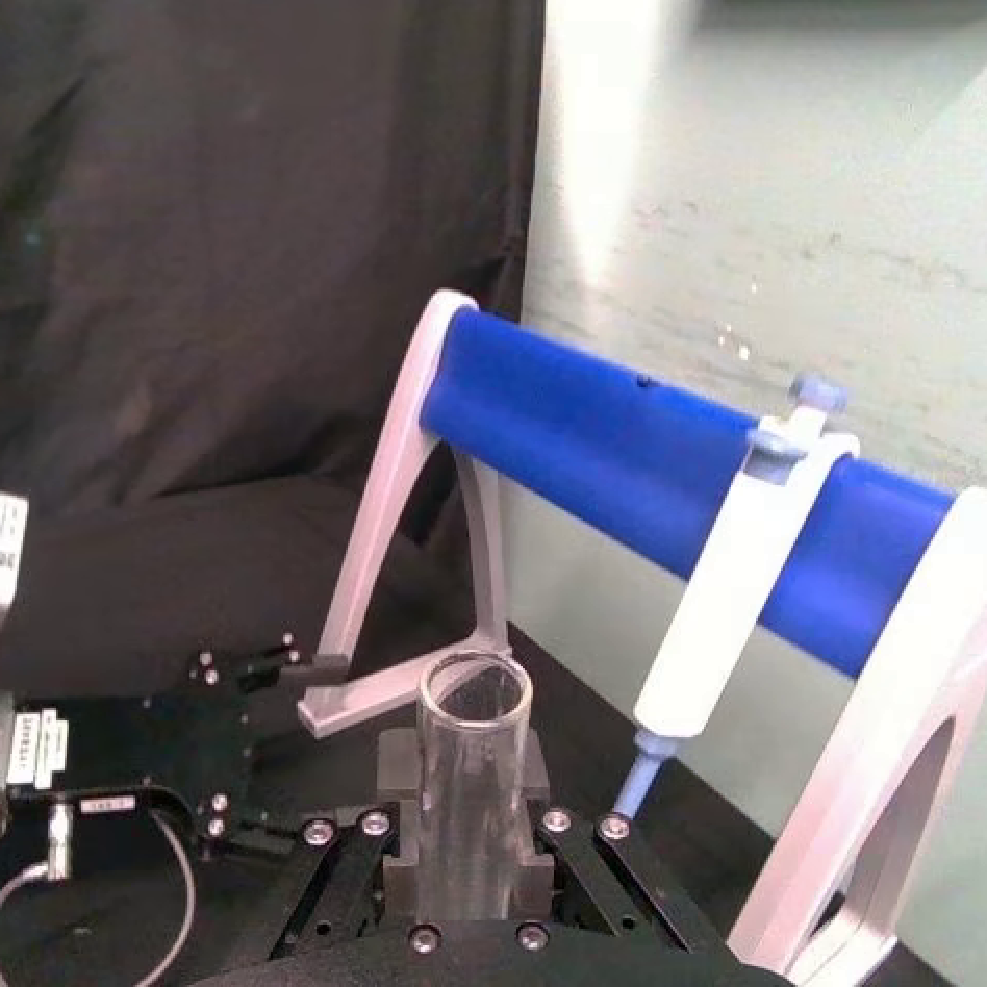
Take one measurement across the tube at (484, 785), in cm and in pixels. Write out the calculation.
True size: about 1.6 cm
Opposite edges: (422, 785), (522, 786)
Size in the image = sqrt((522 - 422)^2 + (786 - 785)^2) = 100 px
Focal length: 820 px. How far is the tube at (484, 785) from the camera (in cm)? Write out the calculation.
Depth = focal length * true size / size in the image = 820 * 1.6 / 100 = 13.1 cm
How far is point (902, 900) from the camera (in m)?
0.388
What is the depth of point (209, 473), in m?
0.804
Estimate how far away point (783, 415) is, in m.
0.749
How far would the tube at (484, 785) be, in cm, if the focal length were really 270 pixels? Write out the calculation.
Depth = focal length * true size / size in the image = 270 * 1.6 / 100 = 4.3 cm
